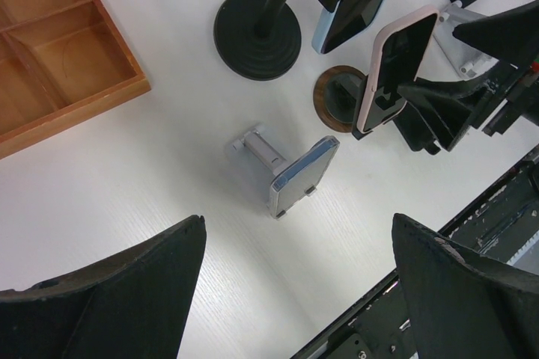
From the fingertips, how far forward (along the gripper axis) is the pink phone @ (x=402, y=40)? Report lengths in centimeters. roughly 21.3 cm
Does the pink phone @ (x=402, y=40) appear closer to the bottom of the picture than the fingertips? no
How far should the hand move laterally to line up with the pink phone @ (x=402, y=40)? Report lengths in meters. right: 0.099 m
